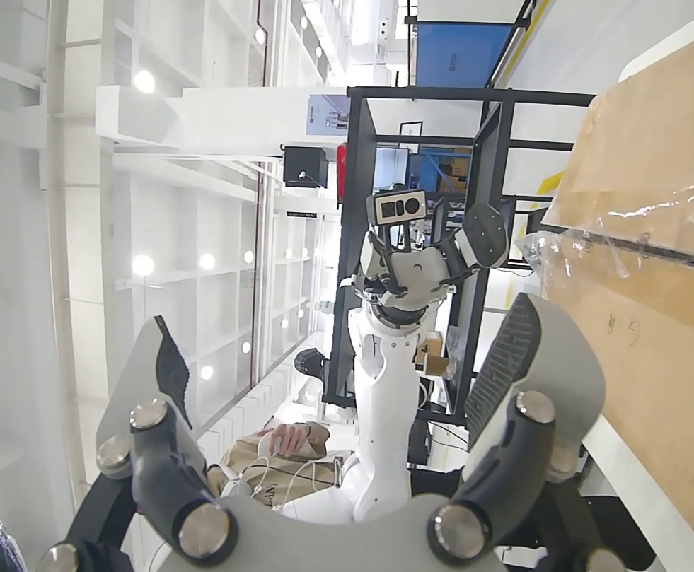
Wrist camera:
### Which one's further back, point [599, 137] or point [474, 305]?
Point [474, 305]

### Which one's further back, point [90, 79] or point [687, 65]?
Point [90, 79]

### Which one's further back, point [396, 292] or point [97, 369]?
Point [97, 369]

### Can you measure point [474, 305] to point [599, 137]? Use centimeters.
57.8 cm

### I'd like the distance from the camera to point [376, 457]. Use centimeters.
48.1 cm

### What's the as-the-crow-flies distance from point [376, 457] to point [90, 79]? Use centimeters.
344.0 cm

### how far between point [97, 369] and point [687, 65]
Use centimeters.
322.2 cm

